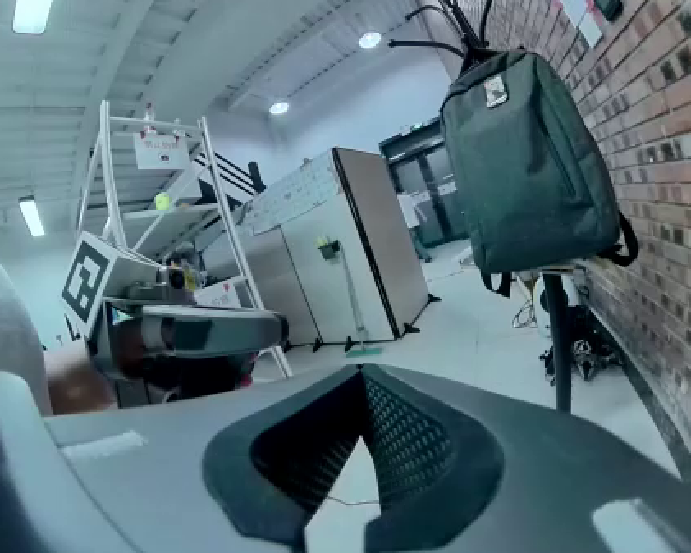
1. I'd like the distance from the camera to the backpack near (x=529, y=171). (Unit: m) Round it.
0.34 metres
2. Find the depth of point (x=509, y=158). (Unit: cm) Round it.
35 centimetres
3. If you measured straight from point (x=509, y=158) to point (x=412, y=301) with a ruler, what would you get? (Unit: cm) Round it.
232 centimetres
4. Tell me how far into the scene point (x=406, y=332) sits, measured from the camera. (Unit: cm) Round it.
237 centimetres
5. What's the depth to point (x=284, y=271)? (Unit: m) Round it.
2.67 metres
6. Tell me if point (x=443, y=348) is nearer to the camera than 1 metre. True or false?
false
